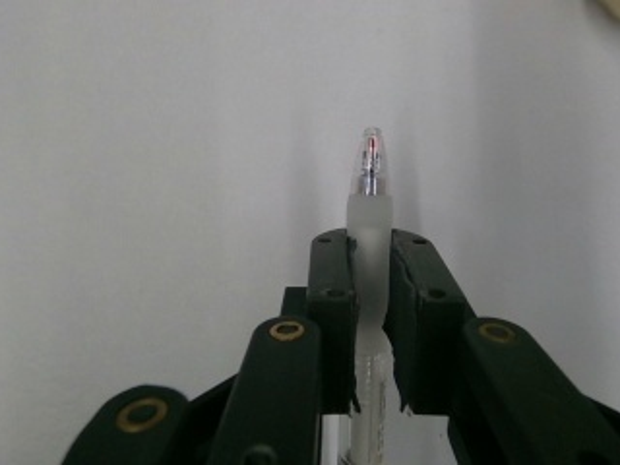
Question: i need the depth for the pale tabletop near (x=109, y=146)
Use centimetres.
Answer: 13.9cm

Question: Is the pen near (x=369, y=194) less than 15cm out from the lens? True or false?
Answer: True

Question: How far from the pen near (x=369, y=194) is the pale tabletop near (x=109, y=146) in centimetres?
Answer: 9.4cm

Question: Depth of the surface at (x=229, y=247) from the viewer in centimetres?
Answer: 14.0cm

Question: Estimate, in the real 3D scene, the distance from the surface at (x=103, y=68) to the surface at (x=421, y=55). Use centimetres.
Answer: 10.6cm

